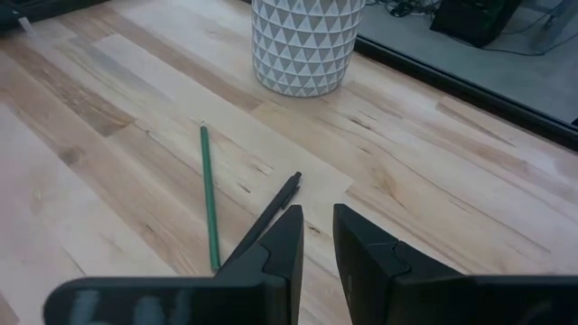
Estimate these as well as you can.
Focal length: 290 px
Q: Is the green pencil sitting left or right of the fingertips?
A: Left.
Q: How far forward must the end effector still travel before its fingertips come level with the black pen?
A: 0.161 metres.
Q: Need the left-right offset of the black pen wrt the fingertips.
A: 0.011 metres left.
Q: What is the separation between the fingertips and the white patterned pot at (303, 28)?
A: 0.257 metres.
